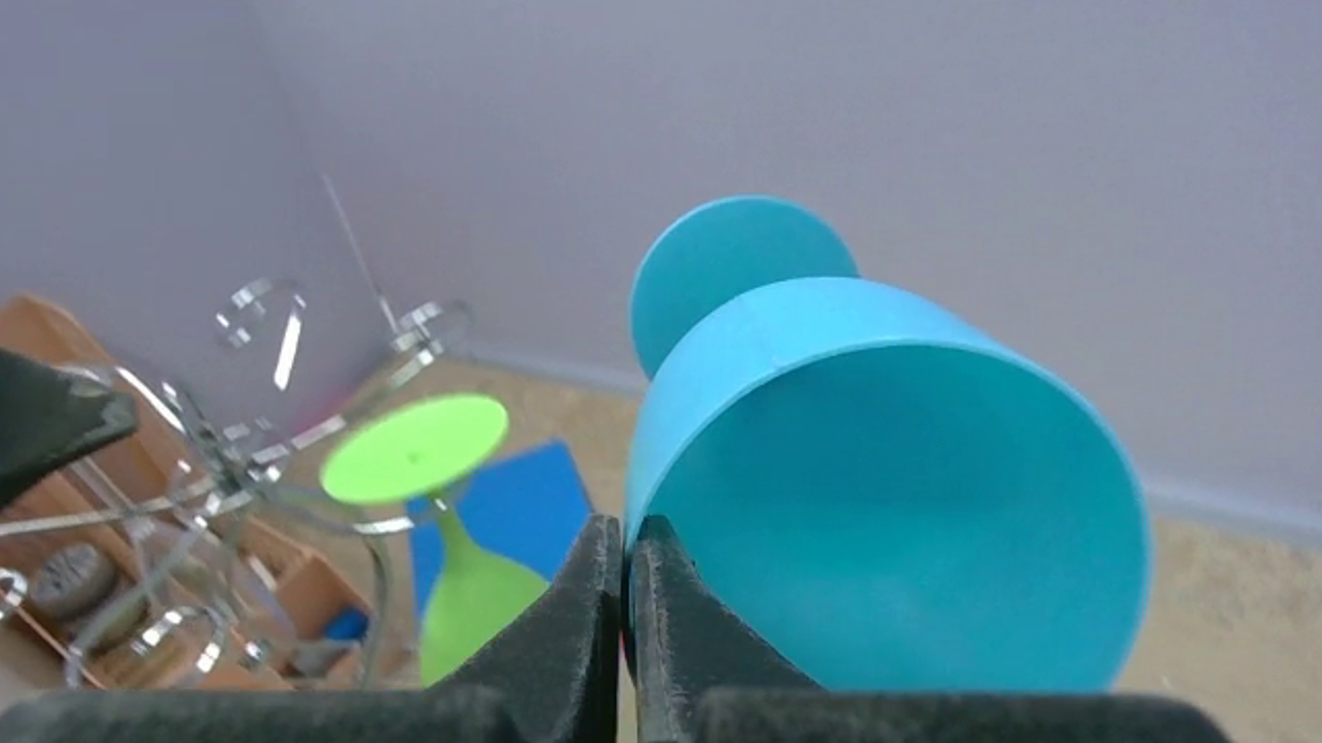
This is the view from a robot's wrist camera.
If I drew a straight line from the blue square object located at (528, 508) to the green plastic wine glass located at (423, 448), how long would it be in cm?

45.1 cm or so.

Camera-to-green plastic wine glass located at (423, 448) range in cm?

About 34.7 cm from the camera.

